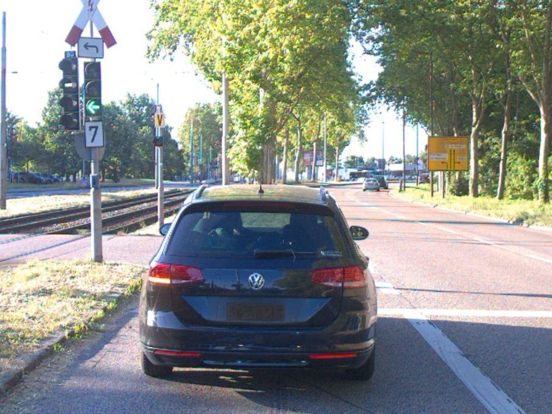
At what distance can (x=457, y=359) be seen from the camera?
340 inches

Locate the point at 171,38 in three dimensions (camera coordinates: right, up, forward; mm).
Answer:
(-6695, 10245, 63105)

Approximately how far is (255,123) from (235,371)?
34.9m

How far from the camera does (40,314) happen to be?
9943 mm

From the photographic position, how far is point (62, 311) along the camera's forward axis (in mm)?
10422

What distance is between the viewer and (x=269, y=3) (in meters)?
36.1

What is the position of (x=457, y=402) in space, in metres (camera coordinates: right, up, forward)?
(1.27, -1.30, 6.96)

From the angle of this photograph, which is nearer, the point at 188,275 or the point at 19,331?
the point at 188,275

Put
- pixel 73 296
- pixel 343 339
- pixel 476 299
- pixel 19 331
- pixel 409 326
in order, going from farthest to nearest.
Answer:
pixel 476 299
pixel 73 296
pixel 409 326
pixel 19 331
pixel 343 339

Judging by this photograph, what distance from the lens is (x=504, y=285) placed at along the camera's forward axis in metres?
14.6

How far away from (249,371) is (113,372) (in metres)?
1.65

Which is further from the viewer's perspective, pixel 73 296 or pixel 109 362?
pixel 73 296

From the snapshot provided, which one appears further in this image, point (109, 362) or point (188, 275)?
point (109, 362)

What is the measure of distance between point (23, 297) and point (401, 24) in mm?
50101

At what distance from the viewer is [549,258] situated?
19.9 meters

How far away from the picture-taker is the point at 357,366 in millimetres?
6713

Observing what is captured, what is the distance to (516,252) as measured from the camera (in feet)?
71.4

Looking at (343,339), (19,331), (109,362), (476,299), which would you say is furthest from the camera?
(476,299)

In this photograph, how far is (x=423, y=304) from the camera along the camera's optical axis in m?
12.2

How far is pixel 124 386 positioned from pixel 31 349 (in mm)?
1411

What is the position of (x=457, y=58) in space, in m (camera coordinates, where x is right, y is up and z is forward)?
(13.99, 10.94, 75.92)

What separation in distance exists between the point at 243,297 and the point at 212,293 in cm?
21

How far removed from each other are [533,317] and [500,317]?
409mm
